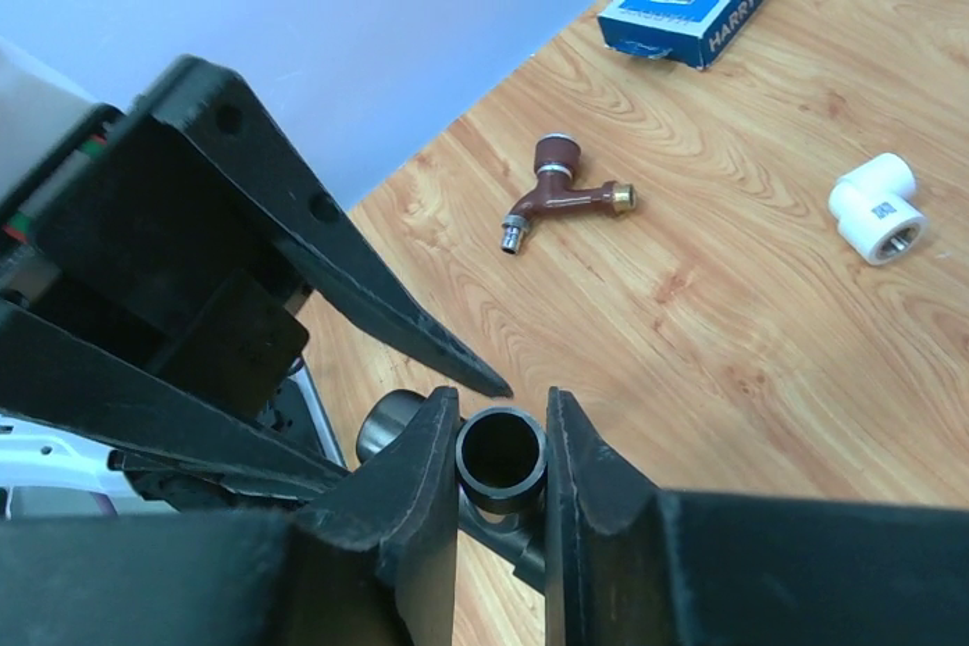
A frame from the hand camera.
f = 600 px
To move the white elbow fitting toward the middle of the image, do I slide it right or left? Answer in JSON.
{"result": "left"}
Would the white elbow fitting get closer to the centre if the camera's view shifted right? Answer in JSON.
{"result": "yes"}
